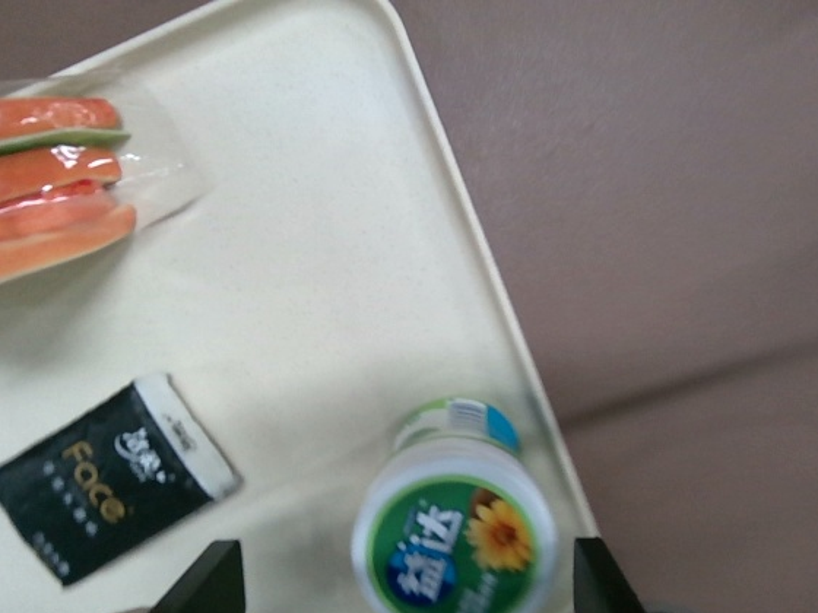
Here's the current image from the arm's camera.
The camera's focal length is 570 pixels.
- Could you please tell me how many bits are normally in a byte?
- Eight bits.
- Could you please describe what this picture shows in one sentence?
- A pale tray on a brownish surface holds a white container with a green label on its lid, a black and white packet, and some orange and green items in clear plastic wrapping, with dark gripper tips at the bottom edge.
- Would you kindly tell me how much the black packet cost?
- Sorry, the photo can't tell me.
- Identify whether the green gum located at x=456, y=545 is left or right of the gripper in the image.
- right
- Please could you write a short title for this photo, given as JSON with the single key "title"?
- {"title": "Packaged Items on a Pale Tray"}
